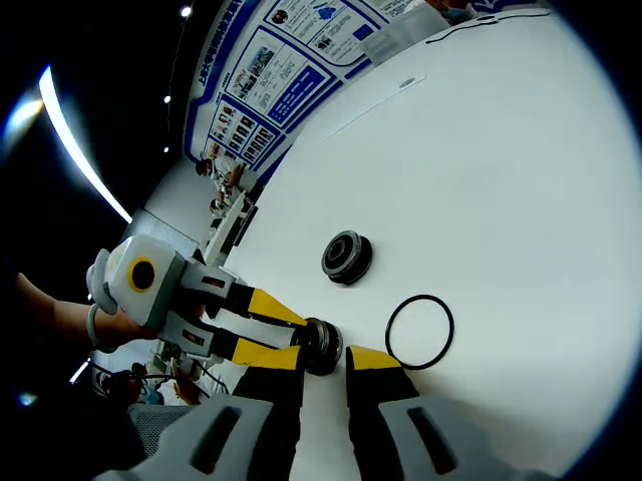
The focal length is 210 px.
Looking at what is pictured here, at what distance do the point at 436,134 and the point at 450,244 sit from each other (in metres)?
0.13

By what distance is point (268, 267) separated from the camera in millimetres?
333

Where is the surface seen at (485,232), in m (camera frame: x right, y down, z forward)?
(0.093, -0.009, 0.098)

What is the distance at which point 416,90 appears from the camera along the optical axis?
26.2 cm

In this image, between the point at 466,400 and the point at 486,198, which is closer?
the point at 466,400

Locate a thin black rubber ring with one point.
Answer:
[451, 330]

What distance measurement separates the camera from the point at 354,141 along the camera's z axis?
1.101 feet

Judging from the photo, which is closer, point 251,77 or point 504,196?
point 504,196

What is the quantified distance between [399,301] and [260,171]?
3726 mm

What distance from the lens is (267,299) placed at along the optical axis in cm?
15.2

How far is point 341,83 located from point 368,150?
82.32 inches

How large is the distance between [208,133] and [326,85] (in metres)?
2.22

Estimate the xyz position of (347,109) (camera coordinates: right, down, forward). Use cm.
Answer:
(6.4, -39.8, 51.7)

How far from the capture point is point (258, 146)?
2850 mm

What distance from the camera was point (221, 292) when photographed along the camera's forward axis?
0.16 m

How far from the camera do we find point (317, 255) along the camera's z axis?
0.23 meters

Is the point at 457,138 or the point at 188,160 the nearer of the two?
the point at 457,138

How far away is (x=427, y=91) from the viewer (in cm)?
23.2
